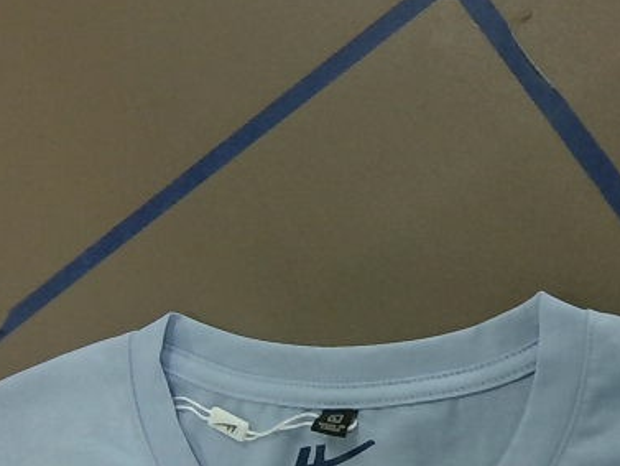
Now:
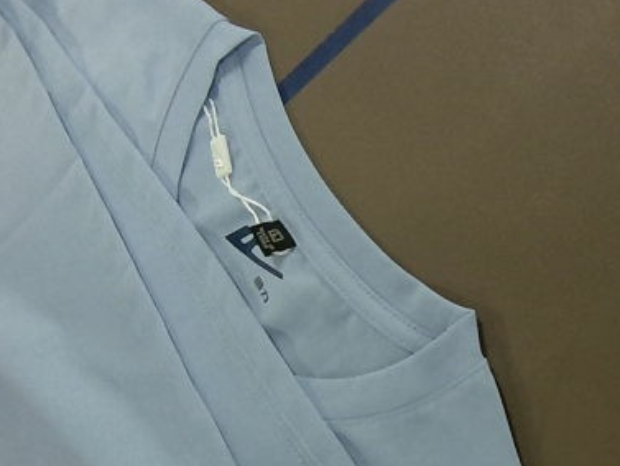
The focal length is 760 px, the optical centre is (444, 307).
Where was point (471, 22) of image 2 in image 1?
[293, 193]
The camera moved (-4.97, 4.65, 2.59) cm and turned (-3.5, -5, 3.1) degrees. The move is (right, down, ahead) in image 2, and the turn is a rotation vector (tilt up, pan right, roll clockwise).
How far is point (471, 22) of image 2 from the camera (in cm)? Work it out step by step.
Match in image 1: (293, 193)
Lens distortion: small
Without the rotation = (293, 193) rotated by (3.5, 5, -3.1) degrees = (353, 154)
Parallax in y = 154 − 22 = 132 px
Pixels from centre = 154 − 307 = -153 px
Depth = (focal length × move down − pixels from centre × move ahead) ÷ parallax = (760 × 4.65 − (-153) × 2.59) ÷ 132 = (3534 − (-396.27)) ÷ 132 = 3930.27 ÷ 132 = 29.8 cm
